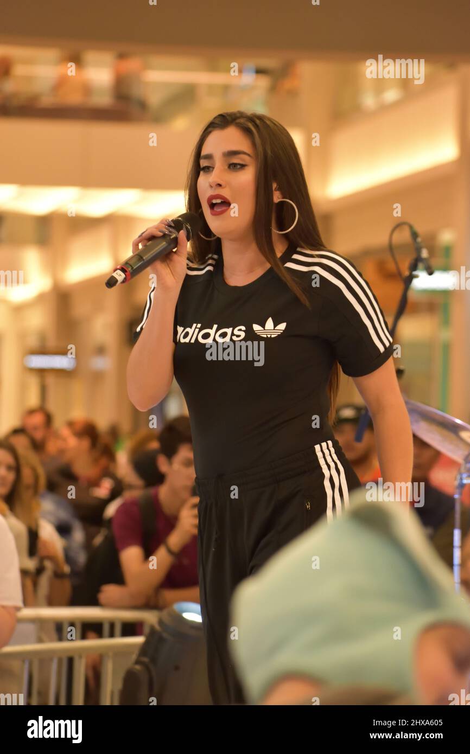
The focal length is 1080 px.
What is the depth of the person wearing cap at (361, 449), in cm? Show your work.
Opposite edges: (348, 404), (364, 485)
Actual size ≈ 28.9 cm
Apparent size = √((364 − 348)² + (485 − 404)²) = 83 px
Distance from the camera = focal length × actual size / apparent size = 1080 × 28.9 / 83 = 376.0 cm
